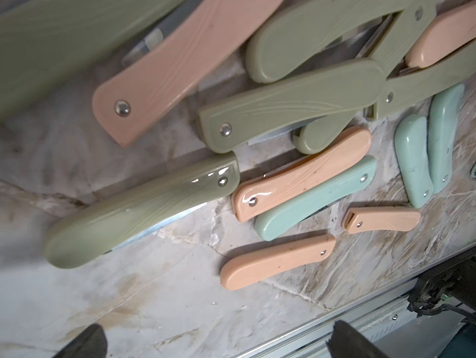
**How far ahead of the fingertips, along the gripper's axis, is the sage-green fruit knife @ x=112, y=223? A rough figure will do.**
The sage-green fruit knife @ x=112, y=223 is 3 cm ahead.

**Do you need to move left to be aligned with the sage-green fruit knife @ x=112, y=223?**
yes

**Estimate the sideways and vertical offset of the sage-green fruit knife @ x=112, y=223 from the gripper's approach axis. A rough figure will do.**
Move 5 cm left and 3 cm up.

